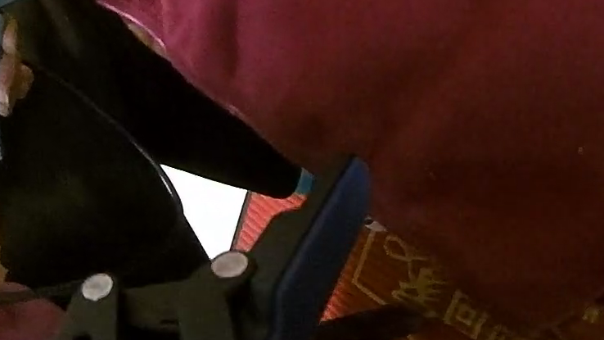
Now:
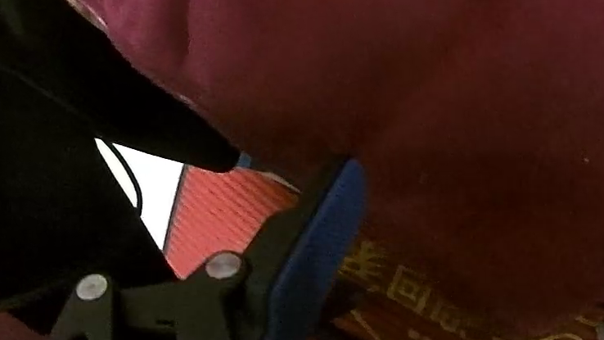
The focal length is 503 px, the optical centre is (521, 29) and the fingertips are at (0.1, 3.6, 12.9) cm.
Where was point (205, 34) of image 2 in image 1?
[250, 51]
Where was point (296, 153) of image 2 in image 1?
[325, 158]
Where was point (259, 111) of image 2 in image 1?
[294, 117]
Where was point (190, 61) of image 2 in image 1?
[238, 74]
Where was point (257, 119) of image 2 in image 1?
[292, 125]
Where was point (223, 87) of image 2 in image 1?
[265, 96]
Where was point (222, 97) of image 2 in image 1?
[264, 105]
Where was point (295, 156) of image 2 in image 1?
[324, 161]
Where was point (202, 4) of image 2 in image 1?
[248, 25]
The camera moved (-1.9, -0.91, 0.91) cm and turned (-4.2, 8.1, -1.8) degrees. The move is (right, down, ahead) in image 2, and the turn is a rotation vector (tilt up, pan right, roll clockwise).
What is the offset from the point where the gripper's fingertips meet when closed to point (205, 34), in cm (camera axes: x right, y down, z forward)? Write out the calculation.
Same point in image 1: (250, 51)
Lens distortion: too large to triangulate
Estimated depth ≈ 14.1 cm
Right of the camera ≈ -10.3 cm
Down from the camera ≈ 0.2 cm
Offset = (right, down, depth) − fingertips = (-10.3, 0.2, 14.1) − (0.1, 3.6, 12.9) = (-10.4, -3.4, 1.2) cm
Between the fingers? no
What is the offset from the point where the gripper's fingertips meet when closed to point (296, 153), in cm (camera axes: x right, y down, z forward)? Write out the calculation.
Same point in image 1: (325, 158)
Lens distortion: too large to triangulate
Estimated depth ≈ 13.6 cm
Right of the camera ≈ -6.7 cm
Down from the camera ≈ 3.7 cm
Offset = (right, down, depth) − fingertips = (-6.7, 3.7, 13.6) − (0.1, 3.6, 12.9) = (-6.8, 0.1, 0.7) cm
Between the fingers? no
